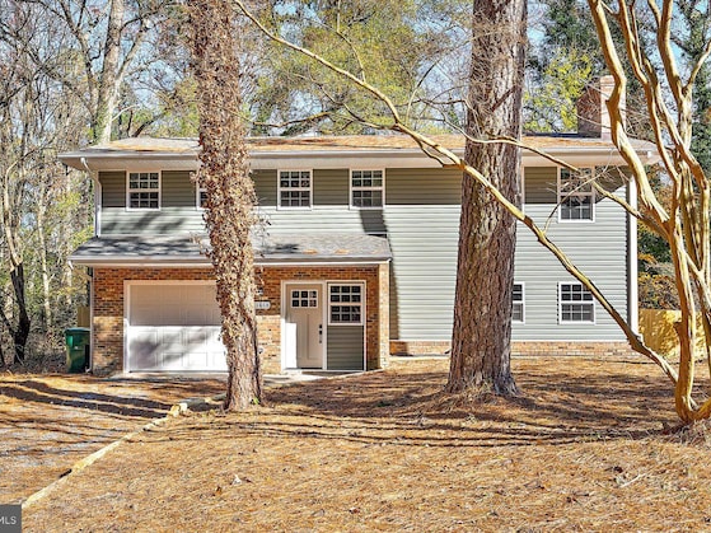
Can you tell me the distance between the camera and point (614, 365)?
15.5m

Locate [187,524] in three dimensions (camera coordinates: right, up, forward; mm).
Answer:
(-1195, -1838, 5735)

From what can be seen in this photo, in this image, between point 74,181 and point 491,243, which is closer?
point 491,243

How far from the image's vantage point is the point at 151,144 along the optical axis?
19.5 meters

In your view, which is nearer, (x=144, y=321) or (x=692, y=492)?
(x=692, y=492)

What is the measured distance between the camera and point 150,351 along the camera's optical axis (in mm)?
17398

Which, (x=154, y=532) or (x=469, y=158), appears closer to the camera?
(x=154, y=532)

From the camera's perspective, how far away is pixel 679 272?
21.4 ft

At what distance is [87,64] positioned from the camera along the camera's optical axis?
81.7 feet

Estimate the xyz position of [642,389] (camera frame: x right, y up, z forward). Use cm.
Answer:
(392, -168, 1110)

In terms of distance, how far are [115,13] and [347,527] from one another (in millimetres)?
22168

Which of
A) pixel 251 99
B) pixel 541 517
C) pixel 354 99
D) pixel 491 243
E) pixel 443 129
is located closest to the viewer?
pixel 541 517

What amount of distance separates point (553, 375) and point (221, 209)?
6.19m

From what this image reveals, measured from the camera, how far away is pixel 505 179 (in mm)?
9789

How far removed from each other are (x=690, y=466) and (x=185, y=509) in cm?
382

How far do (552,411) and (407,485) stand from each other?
124 inches

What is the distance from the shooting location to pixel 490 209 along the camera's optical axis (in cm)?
960

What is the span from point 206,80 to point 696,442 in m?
7.16

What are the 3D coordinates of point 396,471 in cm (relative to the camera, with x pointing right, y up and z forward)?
(34, -171, 674)

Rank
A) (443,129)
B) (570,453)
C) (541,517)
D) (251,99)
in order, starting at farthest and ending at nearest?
(443,129)
(251,99)
(570,453)
(541,517)

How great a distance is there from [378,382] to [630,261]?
7875mm

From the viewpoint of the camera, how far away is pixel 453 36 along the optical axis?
9137mm

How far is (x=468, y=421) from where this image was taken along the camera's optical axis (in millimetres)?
8615
